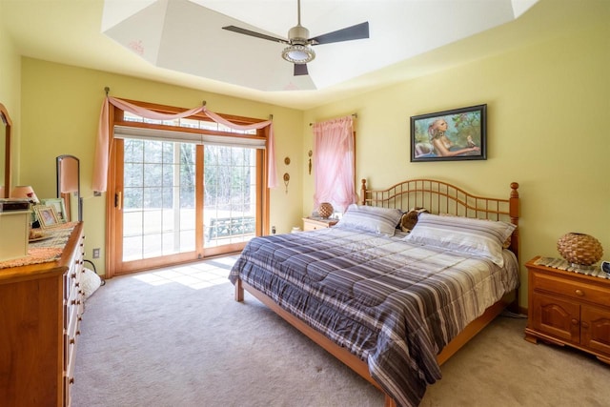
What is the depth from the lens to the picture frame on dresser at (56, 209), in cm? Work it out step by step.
Opposite edges: (41, 204), (65, 204)
Physical size parallel to the image plane: about 22.3 cm
Size in pixels = 65 - 41 = 24 px
Focal length: about 280 px
Depth = focal length * physical size / size in pixels = 280 * 22.3 / 24 = 260.2 cm
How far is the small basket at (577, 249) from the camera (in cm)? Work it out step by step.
Opposite edges: (557, 249), (602, 249)
Physical size parallel to the image plane: about 34.0 cm
Size in pixels = 602 - 557 = 45 px
Depth = focal length * physical size / size in pixels = 280 * 34.0 / 45 = 211.6 cm
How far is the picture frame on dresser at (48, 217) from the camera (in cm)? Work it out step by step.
Opposite edges: (41, 204), (49, 228)
Physical size parallel to the image plane: about 20.5 cm
Size in pixels = sqrt((49 - 41)^2 + (228 - 204)^2) = 25 px
Depth = focal length * physical size / size in pixels = 280 * 20.5 / 25 = 229.6 cm
